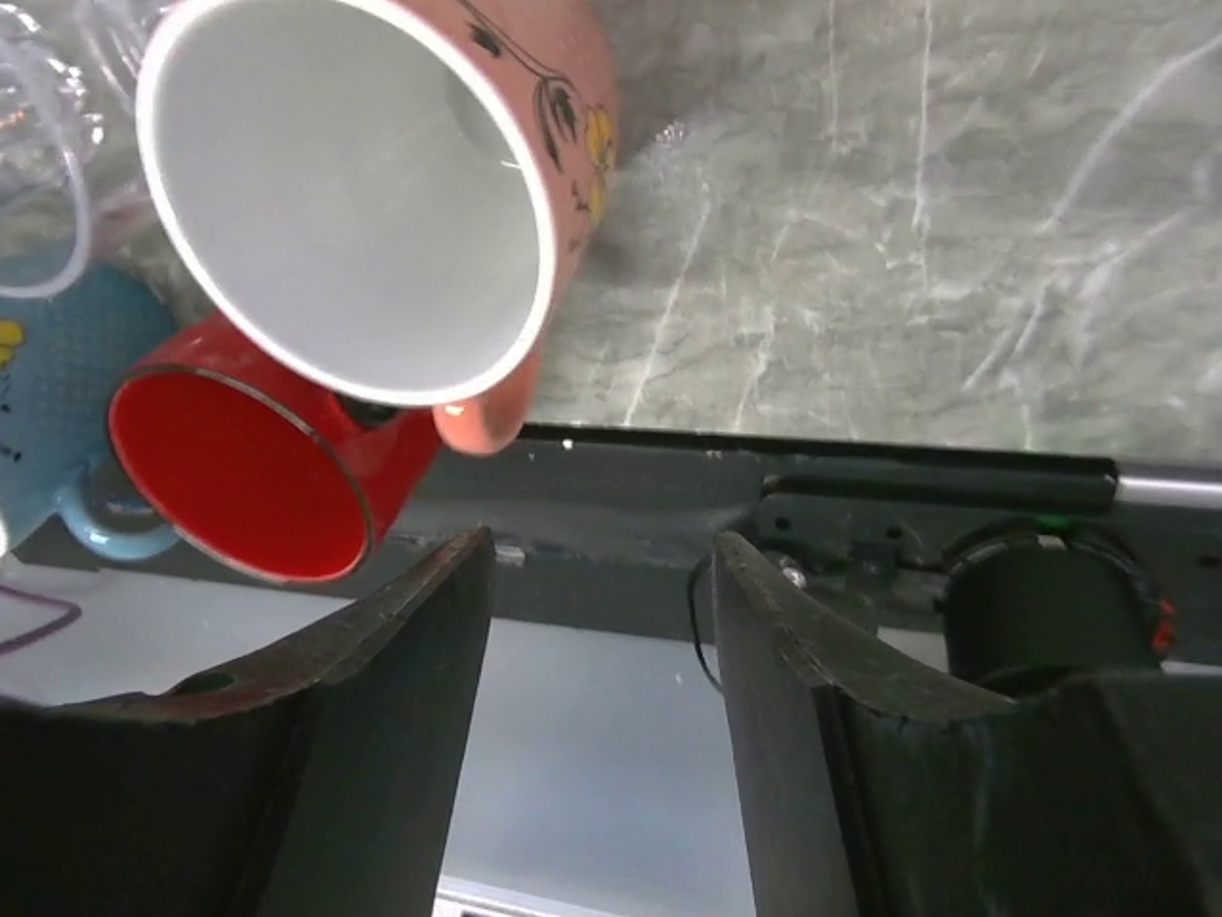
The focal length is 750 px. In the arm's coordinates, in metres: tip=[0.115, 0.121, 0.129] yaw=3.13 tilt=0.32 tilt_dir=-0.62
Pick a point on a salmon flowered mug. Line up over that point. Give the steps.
Salmon flowered mug: pixel (379, 172)
Going straight down, the gripper lands at: (714, 277)
Error right in the picture ≈ -0.077 m
Error up in the picture ≈ 0.045 m
Picture right, in the arm's axes = (cos(yaw), sin(yaw)) = (cos(3.13), sin(3.13)) = (-1.000, 0.012)
Picture up, in the arm's axes = (-sin(yaw), cos(yaw)) = (-0.012, -1.000)
Move = error right × picture right + error up × picture up = -0.077 × (-1.000, 0.012) + 0.045 × (-0.012, -1.000) = (0.076, -0.046) m
New position = tip + move = (0.115, 0.121) + (0.076, -0.046) = (0.191, 0.075) m
Distance to move = √(0.076² + (-0.046)²) = 0.089 m
Lined up before the move (within 0.02 m)? 0.089 ≥ 0.02, so no
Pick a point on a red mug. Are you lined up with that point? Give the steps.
Red mug: pixel (281, 476)
Going straight down, the gripper lands at: (714, 277)
Error right in the picture ≈ -0.142 m
Error up in the picture ≈ -0.068 m
Picture right, in the arm's axes = (cos(yaw), sin(yaw)) = (cos(3.13), sin(3.13)) = (-1.000, 0.012)
Picture up, in the arm's axes = (-sin(yaw), cos(yaw)) = (-0.012, -1.000)
Move = error right × picture right + error up × picture up = -0.142 × (-1.000, 0.012) + (-0.068) × (-0.012, -1.000) = (0.143, 0.066) m
New position = tip + move = (0.115, 0.121) + (0.143, 0.066) = (0.258, 0.187) m
Distance to move = √(0.143² + 0.066²) = 0.157 m
Lined up (within 0.02 m)? 0.157 ≥ 0.02, so no
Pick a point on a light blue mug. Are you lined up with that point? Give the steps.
Light blue mug: pixel (69, 344)
Going straight down, the gripper lands at: (714, 277)
Error right in the picture ≈ -0.217 m
Error up in the picture ≈ -0.026 m
Picture right, in the arm's axes = (cos(yaw), sin(yaw)) = (cos(3.13), sin(3.13)) = (-1.000, 0.012)
Picture up, in the arm's axes = (-sin(yaw), cos(yaw)) = (-0.012, -1.000)
Move = error right × picture right + error up × picture up = -0.217 × (-1.000, 0.012) + (-0.026) × (-0.012, -1.000) = (0.217, 0.023) m
New position = tip + move = (0.115, 0.121) + (0.217, 0.023) = (0.332, 0.144) m
Distance to move = √(0.217² + 0.023²) = 0.218 m
Lined up (within 0.02 m)? 0.218 ≥ 0.02, so no
